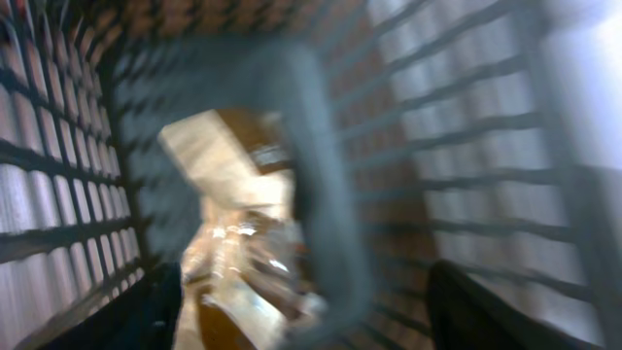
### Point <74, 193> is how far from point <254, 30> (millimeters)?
Roughly 235 millimeters in a straight line.

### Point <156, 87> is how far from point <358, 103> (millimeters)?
Roughly 207 millimeters in a straight line.

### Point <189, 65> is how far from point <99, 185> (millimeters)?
Roughly 153 millimeters in a straight line.

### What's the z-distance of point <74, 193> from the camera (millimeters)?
That's 212 millimeters.

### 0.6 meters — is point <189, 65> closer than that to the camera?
yes

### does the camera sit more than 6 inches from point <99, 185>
yes

